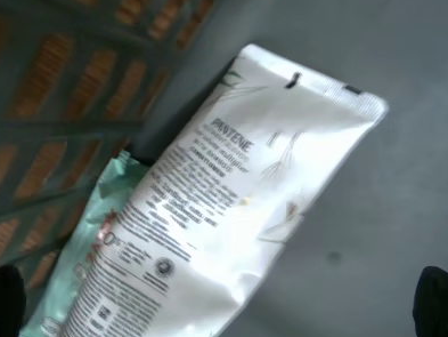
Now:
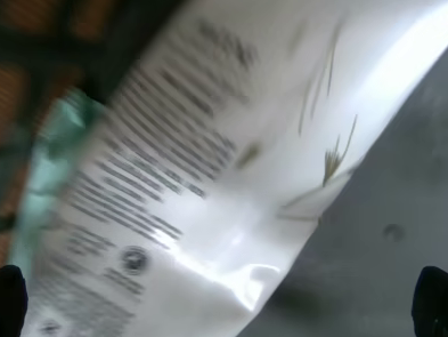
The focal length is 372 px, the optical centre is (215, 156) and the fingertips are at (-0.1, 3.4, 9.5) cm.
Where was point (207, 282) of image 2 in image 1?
[211, 283]
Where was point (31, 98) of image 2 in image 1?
[95, 160]
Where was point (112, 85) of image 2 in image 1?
[154, 152]
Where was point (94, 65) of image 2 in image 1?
[134, 136]
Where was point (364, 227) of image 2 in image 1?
[315, 254]
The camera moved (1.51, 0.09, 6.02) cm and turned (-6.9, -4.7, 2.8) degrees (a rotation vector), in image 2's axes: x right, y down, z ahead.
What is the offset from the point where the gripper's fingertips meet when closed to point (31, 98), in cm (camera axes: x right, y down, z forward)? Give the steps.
Match in image 1: (95, 160)
Lens distortion: small
With the camera's turn undone = (95, 160) rotated by (6.9, 4.7, -2.8) degrees = (127, 120)
Shift in x = 127 - 31 = 96 px
Pixels from centre = 127 - 215 = -88 px
Depth = (focal length × move right - pixels from centre × move ahead) / shift = (372 × 1.51 - (-88) × 6.02) / 96 = (561.72 - (-529.76)) / 96 = 1091.48 / 96 = 11.4 cm
Right of the camera = (x - centre x) × depth / focal length = (31 - 215) × 11.4 / 372 = -5.6 cm
Down from the camera = (y - centre y) × depth / focal length = (98 - 156) × 11.4 / 372 = -1.8 cm
Offset = (right, down, depth) - fingertips = (-5.6, -1.8, 11.4) - (-0.1, 3.4, 9.5) = (-5.5, -5.2, 1.9) cm
Would the fingertips close on that exact spot? no
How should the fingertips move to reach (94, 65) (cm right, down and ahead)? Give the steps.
Match in image 1: (134, 136)
Lens distortion: small
With the camera's turn undone = (134, 136) rotated by (6.9, 4.7, -2.8) degrees = (163, 94)
Shift in x = 163 - 94 = 69 px
Pixels from centre = 163 - 215 = -52 px
Depth = (focal length × move right - pixels from centre × move ahead) / shift = (372 × 1.51 - (-52) × 6.02) / 69 = (561.72 - (-313.04)) / 69 = 874.76 / 69 = 12.7 cm
Right of the camera = (x - centre x) × depth / focal length = (94 - 215) × 12.7 / 372 = -4.1 cm
Down from the camera = (y - centre y) × depth / focal length = (65 - 156) × 12.7 / 372 = -3.1 cm
Offset = (right, down, depth) - fingertips = (-4.1, -3.1, 12.7) - (-0.1, 3.4, 9.5) = (-4.0, -6.5, 3.2) cm
Would the fingertips close on that exact spot? no
